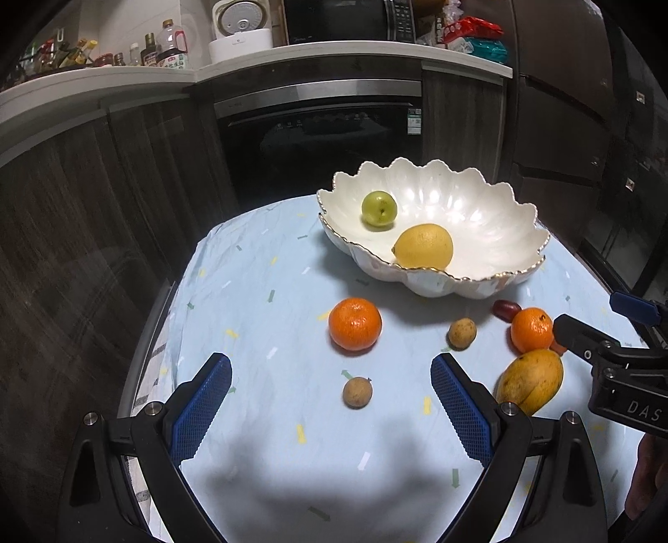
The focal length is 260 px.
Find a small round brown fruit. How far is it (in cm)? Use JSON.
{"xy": [358, 391], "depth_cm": 17.0}
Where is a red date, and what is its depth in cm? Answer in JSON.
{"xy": [504, 310], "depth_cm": 21.5}
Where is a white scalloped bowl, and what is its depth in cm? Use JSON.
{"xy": [499, 242], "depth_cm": 28.8}
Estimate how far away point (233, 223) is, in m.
0.395
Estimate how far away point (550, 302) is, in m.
0.219
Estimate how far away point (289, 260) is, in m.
0.314
